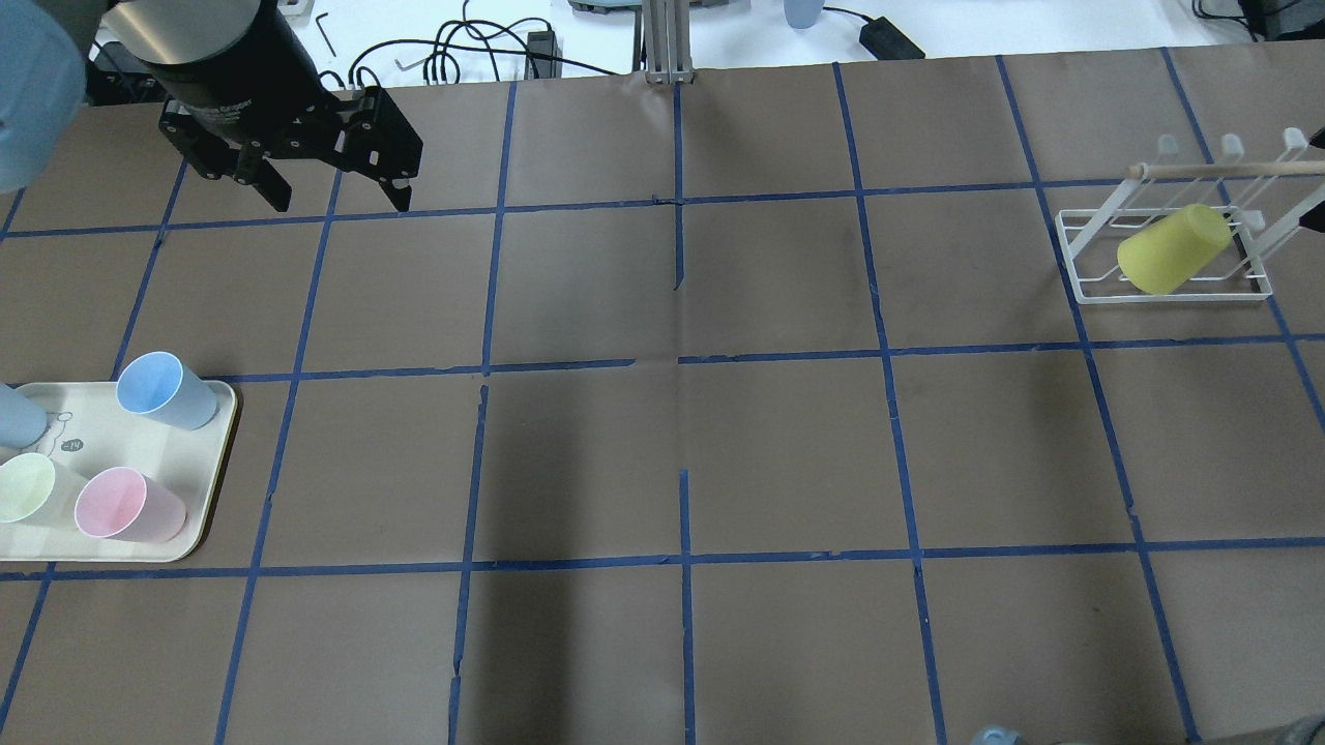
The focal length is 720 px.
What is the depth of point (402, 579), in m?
0.80
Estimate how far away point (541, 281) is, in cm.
94.1
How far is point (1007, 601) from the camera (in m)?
0.75
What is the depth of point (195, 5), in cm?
34.2
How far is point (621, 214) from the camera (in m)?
0.98
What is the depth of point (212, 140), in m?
0.49
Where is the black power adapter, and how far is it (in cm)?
(878, 35), 117.2 cm
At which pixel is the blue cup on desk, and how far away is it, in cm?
(799, 13), 118.4 cm
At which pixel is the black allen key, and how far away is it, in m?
(318, 18), 1.291 m
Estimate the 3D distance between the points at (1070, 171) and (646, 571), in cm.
76.0
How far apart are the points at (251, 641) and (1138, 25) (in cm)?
152.2
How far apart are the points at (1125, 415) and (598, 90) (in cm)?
82.2
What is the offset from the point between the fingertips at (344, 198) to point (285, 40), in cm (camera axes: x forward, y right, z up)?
-14.1, 3.0, 5.2
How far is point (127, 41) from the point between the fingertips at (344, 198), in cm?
18.9
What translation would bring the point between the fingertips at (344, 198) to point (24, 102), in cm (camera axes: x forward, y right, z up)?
-29.6, 2.6, -4.0
